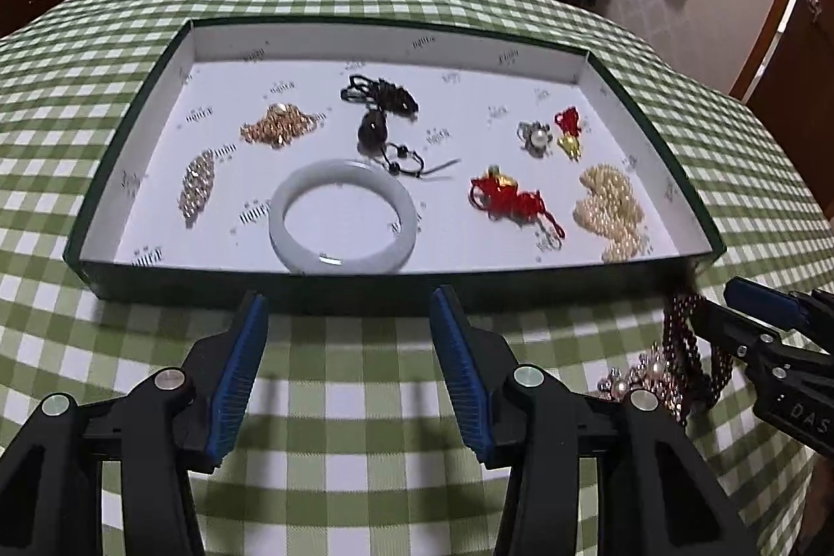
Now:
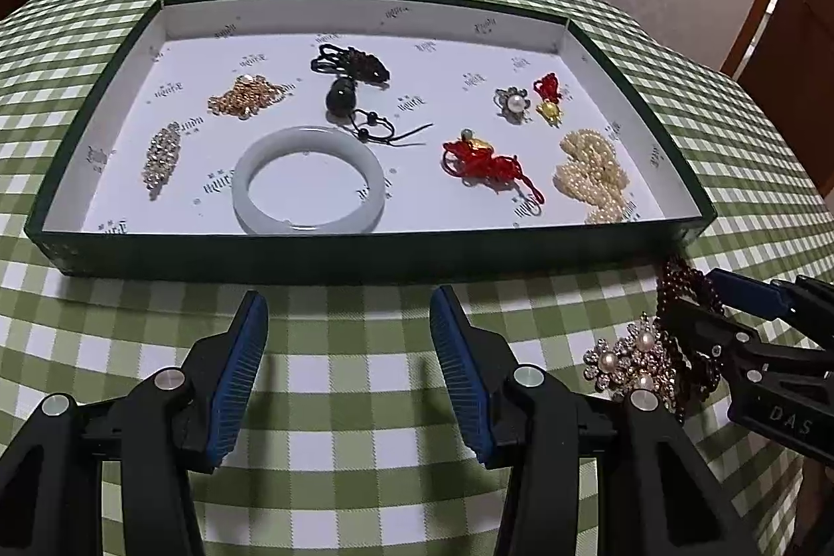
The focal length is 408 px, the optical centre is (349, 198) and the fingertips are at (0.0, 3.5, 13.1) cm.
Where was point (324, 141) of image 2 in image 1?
[357, 174]
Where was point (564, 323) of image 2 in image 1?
[581, 352]
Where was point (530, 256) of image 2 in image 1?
[551, 292]
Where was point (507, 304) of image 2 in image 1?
[528, 334]
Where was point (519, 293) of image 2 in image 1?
[539, 325]
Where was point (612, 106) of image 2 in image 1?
[628, 139]
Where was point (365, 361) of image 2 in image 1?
[398, 389]
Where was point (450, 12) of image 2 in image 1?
[475, 44]
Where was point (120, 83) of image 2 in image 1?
[153, 105]
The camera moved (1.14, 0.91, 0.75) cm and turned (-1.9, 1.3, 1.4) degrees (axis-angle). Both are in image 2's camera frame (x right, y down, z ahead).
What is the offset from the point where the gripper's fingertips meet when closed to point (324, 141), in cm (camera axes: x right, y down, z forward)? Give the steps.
Match in image 1: (357, 174)
Lens distortion: small
Corrected for the turn = (357, 174) rotated by (1.9, -1.3, -1.4) degrees = (347, 160)
Parallax in x = 347 − 324 = 23 px
Pixels from centre = 347 − 349 = -2 px
Depth = (focal length × move right − pixels from centre × move ahead) ÷ parallax = (408 × 1.14 − (-2) × 0.75) ÷ 23 = (465.12 − (-1.5)) ÷ 23 = 466.62 ÷ 23 = 20.3 cm
Right of the camera = (x − centre x) × depth ÷ focal length = (324 − 349) × 20.3 ÷ 408 = -1.2 cm
Down from the camera = (y − centre y) × depth ÷ focal length = (141 − 198) × 20.3 ÷ 408 = -2.8 cm
From the fingertips = (right, down, depth) − fingertips = (-1.2, -2.8, 20.3) − (0.0, 3.5, 13.1) = (-1.2, -6.3, 7.2) cm
Would the fingertips close on that exact spot? no
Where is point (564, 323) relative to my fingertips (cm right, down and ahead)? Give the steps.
Match in image 1: (581, 352)
Lens distortion: too large to triangulate
Estimated depth ≈ 15.4 cm
Right of the camera ≈ 9.4 cm
Down from the camera ≈ 5.4 cm
From the fingertips = (right, down, depth) − fingertips = (9.4, 5.4, 15.4) − (0.0, 3.5, 13.1) = (9.4, 1.9, 2.3) cm
Would the fingertips close on that exact spot? no
